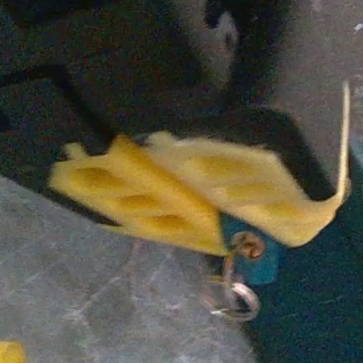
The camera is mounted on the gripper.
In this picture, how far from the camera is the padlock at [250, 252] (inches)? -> 4.8
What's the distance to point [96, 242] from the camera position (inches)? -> 7.1
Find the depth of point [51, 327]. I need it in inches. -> 6.3
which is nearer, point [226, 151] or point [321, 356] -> point [226, 151]
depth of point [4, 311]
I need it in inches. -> 6.2
